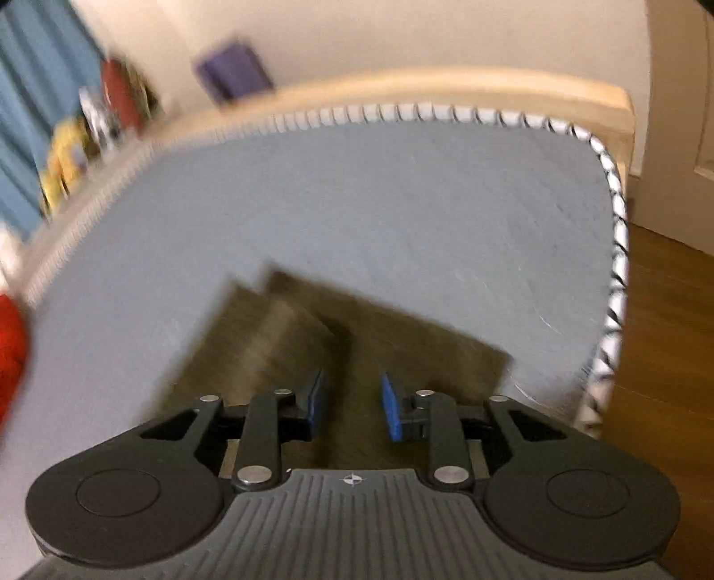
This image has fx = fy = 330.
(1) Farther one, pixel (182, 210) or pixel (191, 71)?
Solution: Pixel (191, 71)
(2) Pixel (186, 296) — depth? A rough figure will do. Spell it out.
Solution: Forty-three centimetres
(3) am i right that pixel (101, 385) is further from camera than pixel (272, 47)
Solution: No
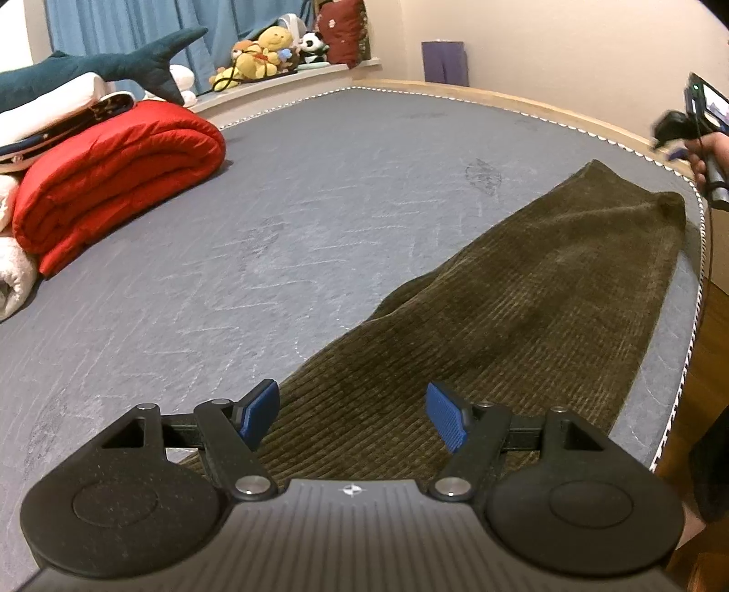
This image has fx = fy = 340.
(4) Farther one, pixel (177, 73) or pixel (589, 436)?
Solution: Pixel (177, 73)
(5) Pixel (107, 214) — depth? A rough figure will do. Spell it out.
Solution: Sixty-two centimetres
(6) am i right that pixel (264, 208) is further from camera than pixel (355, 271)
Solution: Yes
